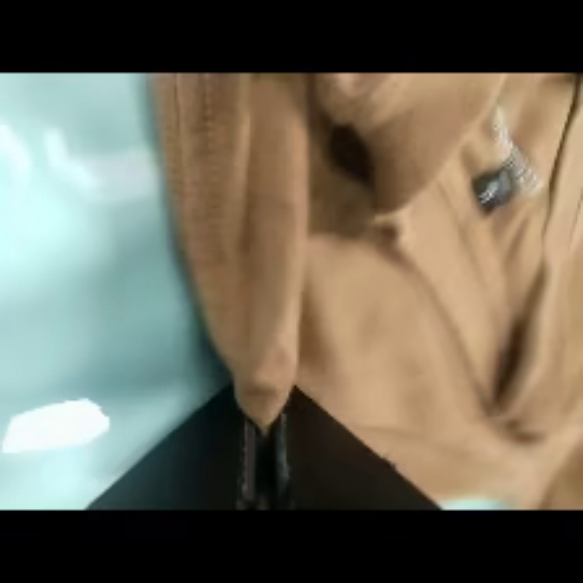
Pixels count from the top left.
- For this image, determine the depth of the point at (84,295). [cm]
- approximately 14.1 cm
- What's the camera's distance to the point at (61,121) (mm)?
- approximately 123 mm
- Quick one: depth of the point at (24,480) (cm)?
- approximately 15.0 cm
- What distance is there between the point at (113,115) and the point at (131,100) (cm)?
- approximately 0.5 cm
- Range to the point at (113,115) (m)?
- approximately 0.129 m
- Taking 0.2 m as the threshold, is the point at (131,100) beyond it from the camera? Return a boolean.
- false
